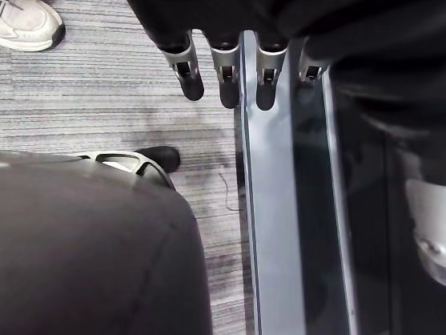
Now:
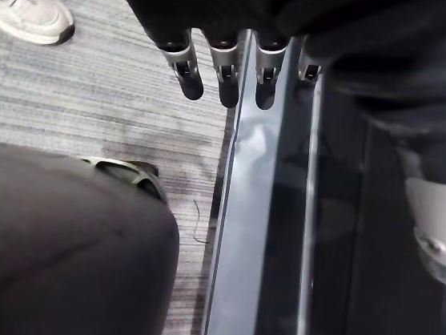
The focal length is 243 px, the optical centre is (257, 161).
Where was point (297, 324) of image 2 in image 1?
[342, 269]
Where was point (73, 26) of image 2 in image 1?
[63, 25]
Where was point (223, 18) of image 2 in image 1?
on the gripper
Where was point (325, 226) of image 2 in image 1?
[354, 174]
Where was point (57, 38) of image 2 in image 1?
[51, 41]
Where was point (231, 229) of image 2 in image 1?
[261, 194]
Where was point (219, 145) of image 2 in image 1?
[231, 114]
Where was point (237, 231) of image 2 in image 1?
[266, 194]
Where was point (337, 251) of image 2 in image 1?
[370, 197]
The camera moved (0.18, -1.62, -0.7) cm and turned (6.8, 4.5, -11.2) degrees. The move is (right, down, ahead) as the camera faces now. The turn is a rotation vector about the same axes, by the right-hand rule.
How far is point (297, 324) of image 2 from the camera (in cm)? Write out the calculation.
In image 1: (342, 269)
Lens distortion: small
With the camera's turn undone = (342, 269) rotated by (-6.8, -4.5, 11.2) degrees = (300, 316)
Parallax in y = 316 − 324 = -8 px, too small to triangulate
Estimated depth ≈ 50.8 cm
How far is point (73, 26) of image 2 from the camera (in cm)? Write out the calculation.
In image 1: (63, 25)
Lens distortion: small
With the camera's turn undone = (63, 25) rotated by (-6.8, -4.5, 11.2) degrees = (73, 18)
Parallax in y = 18 − 26 = -8 px, too small to triangulate
Estimated depth ≈ 51.4 cm
